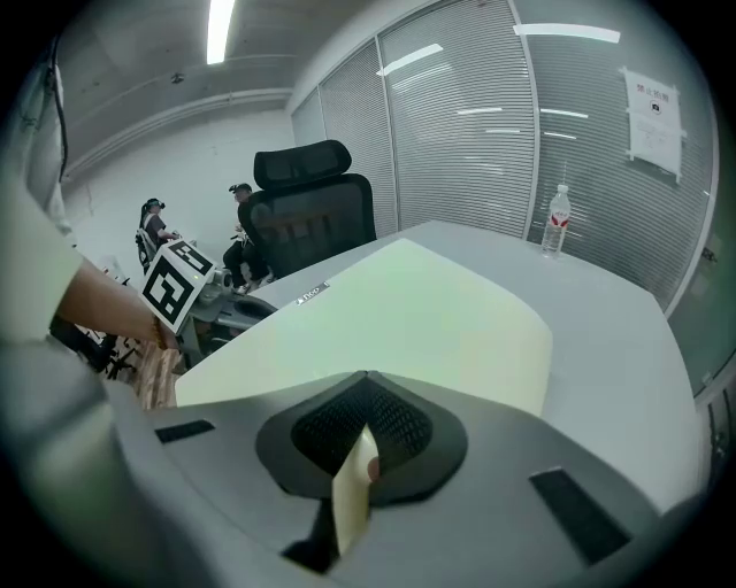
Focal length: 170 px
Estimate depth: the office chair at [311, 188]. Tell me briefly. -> Looks like 551 mm.
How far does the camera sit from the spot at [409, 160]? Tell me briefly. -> 1154 mm from the camera.
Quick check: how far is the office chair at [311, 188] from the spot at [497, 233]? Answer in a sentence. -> My estimate is 742 mm.
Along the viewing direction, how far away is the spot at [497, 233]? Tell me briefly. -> Depth: 601 mm.
